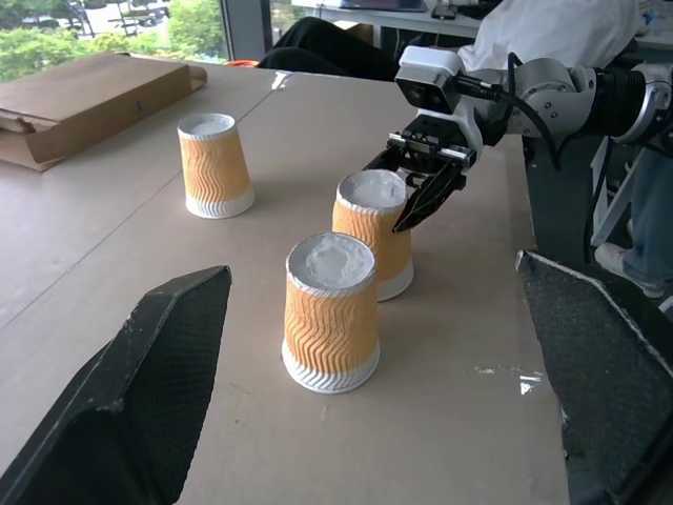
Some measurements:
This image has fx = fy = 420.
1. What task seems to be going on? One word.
Stacking
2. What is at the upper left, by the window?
A brown cardboard box
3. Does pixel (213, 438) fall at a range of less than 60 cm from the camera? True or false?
true
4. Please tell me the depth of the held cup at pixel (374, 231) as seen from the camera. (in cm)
Depth: 30.1 cm.
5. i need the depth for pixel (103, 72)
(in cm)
Somewhere near 63.1 cm.
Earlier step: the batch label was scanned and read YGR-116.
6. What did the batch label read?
The batch label read YGR-116.
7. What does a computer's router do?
A router forwards data between networks, such as a home network and the internet.
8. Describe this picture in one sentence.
A robot arm grips one of three upside-down paper cups on a brown table, with the dark jaws of another gripper in the foreground.
